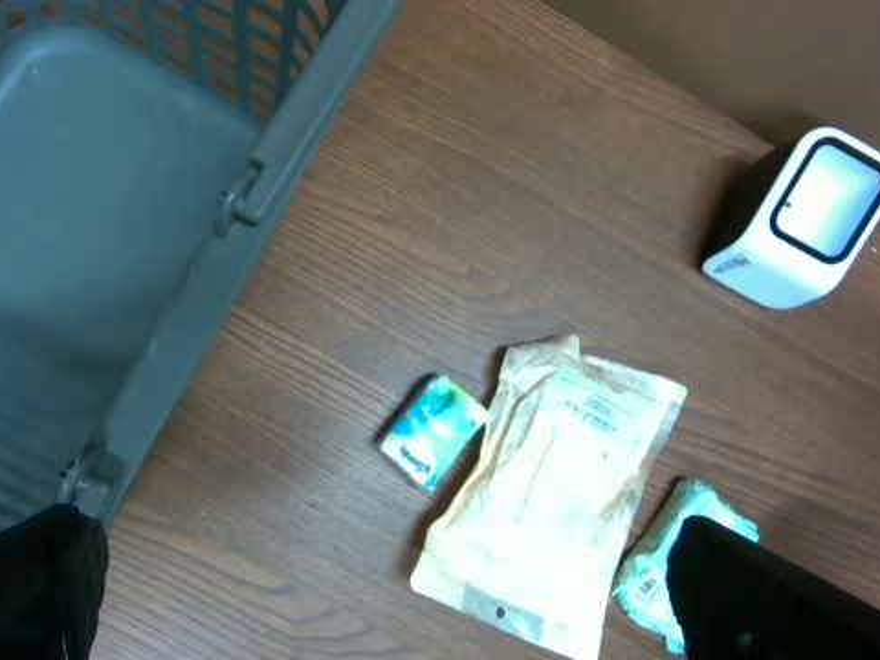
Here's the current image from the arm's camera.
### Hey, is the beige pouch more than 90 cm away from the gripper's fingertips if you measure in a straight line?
No

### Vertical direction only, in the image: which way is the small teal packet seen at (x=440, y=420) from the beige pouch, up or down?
Up

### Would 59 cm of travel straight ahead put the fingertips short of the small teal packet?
No

